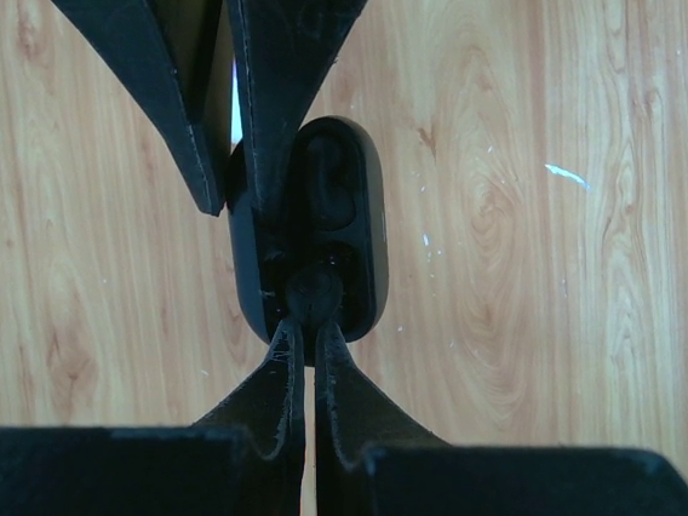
<question>Tell me how far into the scene point column 509, row 294 sits, measured from the camera.
A. 3047 millimeters
B. 1531 millimeters
C. 770 millimeters
D. 387 millimeters</question>
<answer>D. 387 millimeters</answer>
<question>Tell me how far into the scene point column 625, row 257 sits, measured from the camera.
A. 691 millimeters
B. 1301 millimeters
C. 367 millimeters
D. 195 millimeters</question>
<answer>C. 367 millimeters</answer>
<question>Tell me how far into the scene point column 449, row 372 sits, measured from the camera.
A. 121 millimeters
B. 400 millimeters
C. 220 millimeters
D. 66 millimeters</question>
<answer>B. 400 millimeters</answer>
